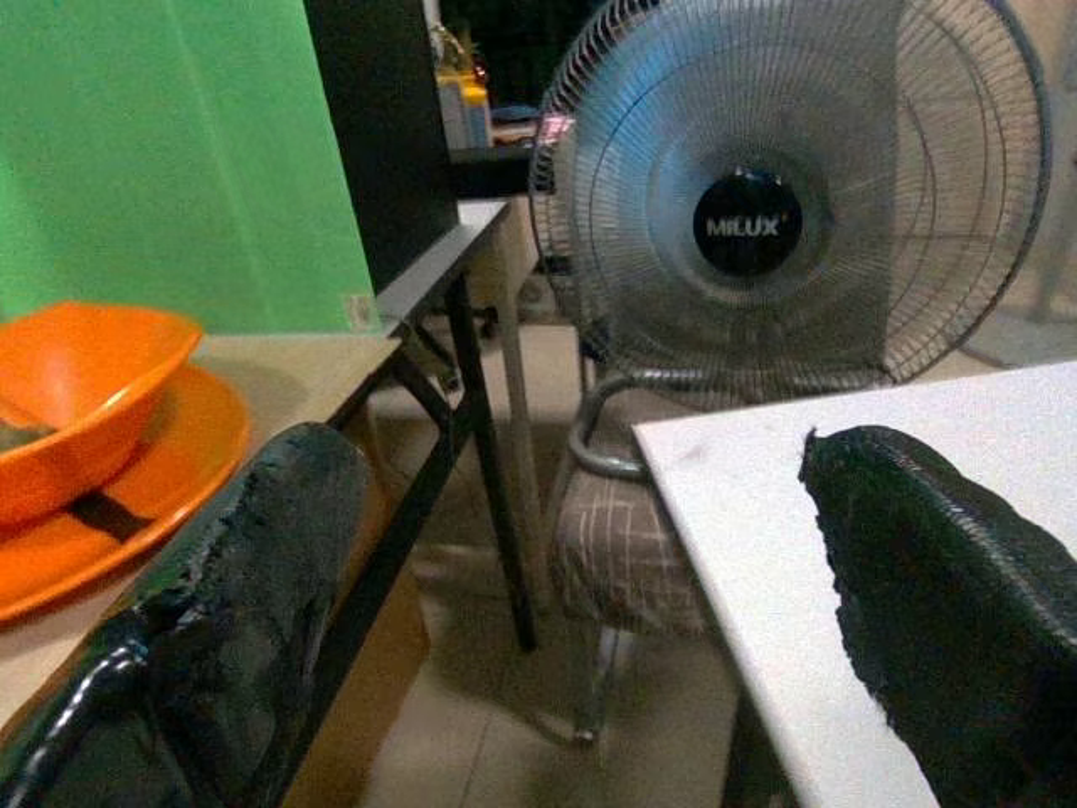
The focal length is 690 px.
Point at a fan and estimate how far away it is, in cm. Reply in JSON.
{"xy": [786, 192], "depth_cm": 59.8}
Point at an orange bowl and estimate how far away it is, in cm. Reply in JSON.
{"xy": [88, 369], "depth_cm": 41.3}
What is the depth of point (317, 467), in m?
0.09
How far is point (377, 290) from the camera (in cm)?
53.5
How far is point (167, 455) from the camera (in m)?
0.36
